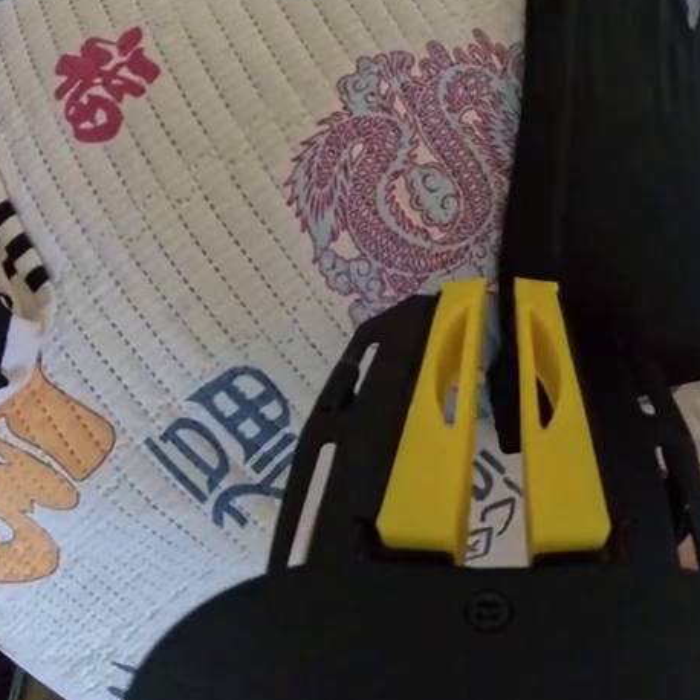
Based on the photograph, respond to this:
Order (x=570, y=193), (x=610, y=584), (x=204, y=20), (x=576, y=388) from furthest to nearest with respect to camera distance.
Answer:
(x=570, y=193) → (x=204, y=20) → (x=576, y=388) → (x=610, y=584)

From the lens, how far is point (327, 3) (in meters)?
0.141

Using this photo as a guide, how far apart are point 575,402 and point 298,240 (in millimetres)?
123

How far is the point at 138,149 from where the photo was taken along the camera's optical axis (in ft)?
0.498

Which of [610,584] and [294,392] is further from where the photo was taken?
[294,392]

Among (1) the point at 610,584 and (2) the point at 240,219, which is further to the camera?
(2) the point at 240,219

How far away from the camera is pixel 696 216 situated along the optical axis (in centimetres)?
19.3

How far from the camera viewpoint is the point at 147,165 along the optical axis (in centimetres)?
15.4

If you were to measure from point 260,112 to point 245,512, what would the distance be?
164 mm

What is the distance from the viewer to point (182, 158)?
154 millimetres

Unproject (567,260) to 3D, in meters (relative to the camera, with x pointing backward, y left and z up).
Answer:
(-0.185, -0.104, 0.042)

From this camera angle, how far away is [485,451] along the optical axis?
0.210m

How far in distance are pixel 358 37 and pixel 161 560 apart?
0.241m

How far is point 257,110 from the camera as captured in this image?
15.1 cm

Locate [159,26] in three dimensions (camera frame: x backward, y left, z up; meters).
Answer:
(-0.138, 0.088, 0.119)

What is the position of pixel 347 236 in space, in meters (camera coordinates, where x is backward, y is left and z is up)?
(-0.168, 0.002, 0.044)

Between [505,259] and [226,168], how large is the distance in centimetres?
12.2

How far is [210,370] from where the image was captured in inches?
7.05

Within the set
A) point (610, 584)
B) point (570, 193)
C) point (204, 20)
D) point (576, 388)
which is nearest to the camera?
point (610, 584)

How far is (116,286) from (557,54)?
22.1 cm

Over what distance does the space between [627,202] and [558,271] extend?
6.1 cm

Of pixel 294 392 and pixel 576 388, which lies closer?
pixel 576 388

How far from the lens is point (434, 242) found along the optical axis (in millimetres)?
171
